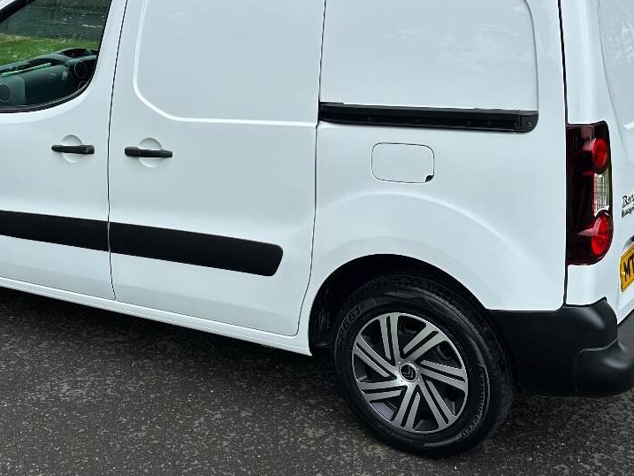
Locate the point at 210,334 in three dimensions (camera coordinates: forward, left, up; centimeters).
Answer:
(463, 53, -48)

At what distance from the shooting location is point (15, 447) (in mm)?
3581

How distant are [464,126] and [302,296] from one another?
95 centimetres

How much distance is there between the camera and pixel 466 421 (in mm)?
3415

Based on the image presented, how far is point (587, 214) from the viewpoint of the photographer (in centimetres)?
302

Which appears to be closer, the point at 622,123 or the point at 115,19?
the point at 622,123

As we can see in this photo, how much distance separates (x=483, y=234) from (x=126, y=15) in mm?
1754

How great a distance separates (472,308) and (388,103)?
0.77 m

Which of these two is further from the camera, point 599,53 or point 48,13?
point 48,13

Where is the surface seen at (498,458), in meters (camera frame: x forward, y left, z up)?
(3.55, -0.67, -0.81)

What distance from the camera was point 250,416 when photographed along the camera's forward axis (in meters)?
3.85

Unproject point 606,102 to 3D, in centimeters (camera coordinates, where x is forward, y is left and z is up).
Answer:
(301, -93, 44)

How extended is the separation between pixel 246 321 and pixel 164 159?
0.73m

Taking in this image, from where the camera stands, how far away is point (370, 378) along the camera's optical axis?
358cm

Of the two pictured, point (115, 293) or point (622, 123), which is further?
point (115, 293)

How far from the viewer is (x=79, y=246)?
411 centimetres

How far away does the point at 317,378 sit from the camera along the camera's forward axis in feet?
13.8

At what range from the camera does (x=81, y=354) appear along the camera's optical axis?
4.39 meters

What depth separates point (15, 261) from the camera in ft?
14.4

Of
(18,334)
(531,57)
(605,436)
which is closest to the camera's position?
(531,57)

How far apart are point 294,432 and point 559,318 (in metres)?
1.19

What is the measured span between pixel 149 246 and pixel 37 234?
0.68 meters

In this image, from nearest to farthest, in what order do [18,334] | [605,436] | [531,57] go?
[531,57]
[605,436]
[18,334]
